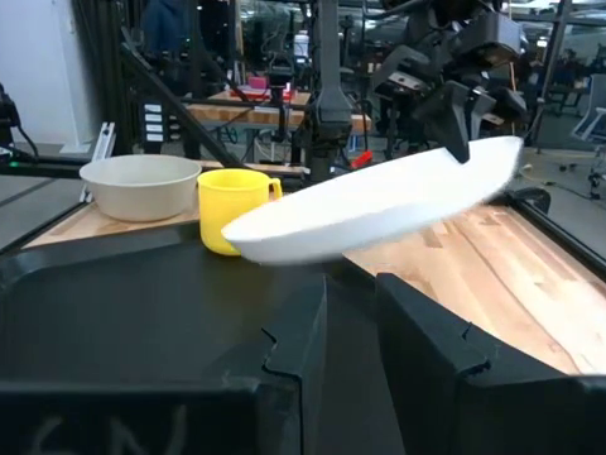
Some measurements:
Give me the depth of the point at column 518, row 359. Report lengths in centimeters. 6.1 cm
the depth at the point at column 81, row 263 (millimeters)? 475 mm
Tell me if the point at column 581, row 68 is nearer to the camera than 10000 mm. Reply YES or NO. YES
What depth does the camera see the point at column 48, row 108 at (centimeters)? 385.5 cm
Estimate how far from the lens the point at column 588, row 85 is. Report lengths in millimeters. 4082 mm
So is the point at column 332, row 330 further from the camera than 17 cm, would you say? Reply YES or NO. YES
